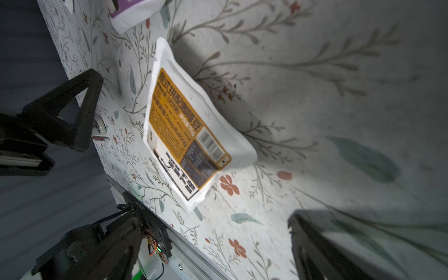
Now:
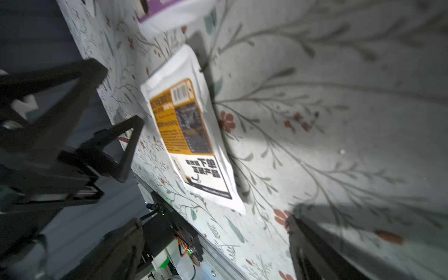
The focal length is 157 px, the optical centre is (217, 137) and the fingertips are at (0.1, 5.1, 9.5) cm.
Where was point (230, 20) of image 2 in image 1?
[179, 17]
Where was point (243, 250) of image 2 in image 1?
[202, 229]
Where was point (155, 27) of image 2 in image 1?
[125, 23]
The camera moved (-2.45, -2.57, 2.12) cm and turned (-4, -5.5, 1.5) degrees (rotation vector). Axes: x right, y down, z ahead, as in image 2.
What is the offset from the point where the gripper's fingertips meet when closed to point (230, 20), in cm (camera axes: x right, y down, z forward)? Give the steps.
Match in image 1: (179, 17)
Lens distortion: small
With the camera's turn undone = (179, 17) rotated by (4, 5.5, -1.5) degrees = (190, 2)
Disparity in x = 190 - 230 = -40 px
Pixels from centre = 190 - 217 = -27 px
Depth = (focal length * move right - pixels from centre * move ahead) / disparity = (157 * (-2.45) - (-27) * 2.12) / (-40) = (-384.65 - (-57.24)) / (-40) = -327.41 / (-40) = 8.2 cm
Right of the camera ~ 0.7 cm
Down from the camera ~ -5.7 cm
From the fingertips = (right, down, depth) - fingertips = (0.7, -5.7, 8.2) - (0.1, 5.1, 9.5) = (0.6, -10.8, -1.3) cm
Between the fingers? no
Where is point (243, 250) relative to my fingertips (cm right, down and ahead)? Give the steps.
Match in image 1: (202, 229)
Lens distortion: small
With the camera's turn undone = (202, 229) rotated by (4, 5.5, -1.5) degrees = (220, 215)
Disparity in y = 215 - 250 = -35 px
Pixels from centre = 215 - 137 = 78 px
Depth = (focal length * move down - pixels from centre * move ahead) / disparity = (157 * (-2.57) - 78 * 2.12) / (-35) = (-403.49 - 165.36) / (-35) = -568.85 / (-35) = 16.3 cm
Right of the camera ~ 2.7 cm
Down from the camera ~ 11.1 cm
From the fingertips = (right, down, depth) - fingertips = (2.7, 11.1, 16.3) - (0.1, 5.1, 9.5) = (2.6, 6.0, 6.8) cm
Between the fingers? no
